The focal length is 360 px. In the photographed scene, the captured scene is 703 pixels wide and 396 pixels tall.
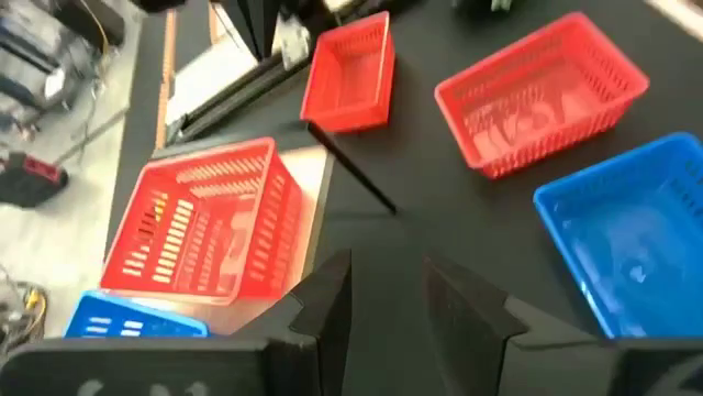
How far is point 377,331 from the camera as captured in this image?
1.183ft

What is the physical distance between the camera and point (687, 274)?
26.3cm

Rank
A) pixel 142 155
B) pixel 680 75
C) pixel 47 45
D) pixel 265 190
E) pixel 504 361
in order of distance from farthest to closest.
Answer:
pixel 47 45 → pixel 142 155 → pixel 680 75 → pixel 265 190 → pixel 504 361

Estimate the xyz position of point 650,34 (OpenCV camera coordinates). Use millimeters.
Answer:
(296, -167, 352)

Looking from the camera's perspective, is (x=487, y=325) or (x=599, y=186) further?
(x=599, y=186)

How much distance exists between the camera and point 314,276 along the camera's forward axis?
0.274ft

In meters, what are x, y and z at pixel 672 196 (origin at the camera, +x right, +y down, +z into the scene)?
(0.255, -0.004, 0.283)

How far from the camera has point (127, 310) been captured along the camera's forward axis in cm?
28.3

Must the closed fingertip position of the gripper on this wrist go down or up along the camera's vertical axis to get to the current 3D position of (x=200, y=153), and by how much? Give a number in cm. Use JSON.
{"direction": "up", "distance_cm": 5.7}

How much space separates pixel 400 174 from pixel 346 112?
10.2cm

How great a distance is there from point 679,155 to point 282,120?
0.48 meters

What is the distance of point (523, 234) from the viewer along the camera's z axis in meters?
0.33

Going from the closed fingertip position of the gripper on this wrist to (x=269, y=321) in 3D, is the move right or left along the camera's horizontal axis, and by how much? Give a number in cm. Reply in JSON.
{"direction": "left", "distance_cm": 2.5}

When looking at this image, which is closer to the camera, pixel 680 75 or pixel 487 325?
pixel 487 325

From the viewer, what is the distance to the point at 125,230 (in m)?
0.29

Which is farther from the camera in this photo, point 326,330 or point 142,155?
point 142,155

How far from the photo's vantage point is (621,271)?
28.2 cm

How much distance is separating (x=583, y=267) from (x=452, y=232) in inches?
4.66

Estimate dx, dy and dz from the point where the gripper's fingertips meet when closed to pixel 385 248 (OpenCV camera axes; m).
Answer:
(0.023, 0.033, 0.286)

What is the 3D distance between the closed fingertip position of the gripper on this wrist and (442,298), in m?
0.03

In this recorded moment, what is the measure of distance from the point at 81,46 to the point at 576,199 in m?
4.72

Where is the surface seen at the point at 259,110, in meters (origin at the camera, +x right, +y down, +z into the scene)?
(-0.164, -0.156, 0.612)

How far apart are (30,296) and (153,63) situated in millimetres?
2020

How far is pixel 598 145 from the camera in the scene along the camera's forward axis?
1.092ft

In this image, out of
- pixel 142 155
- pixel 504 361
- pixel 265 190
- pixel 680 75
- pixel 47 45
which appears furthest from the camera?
pixel 47 45

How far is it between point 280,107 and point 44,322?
2685 mm

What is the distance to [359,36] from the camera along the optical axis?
0.50 metres
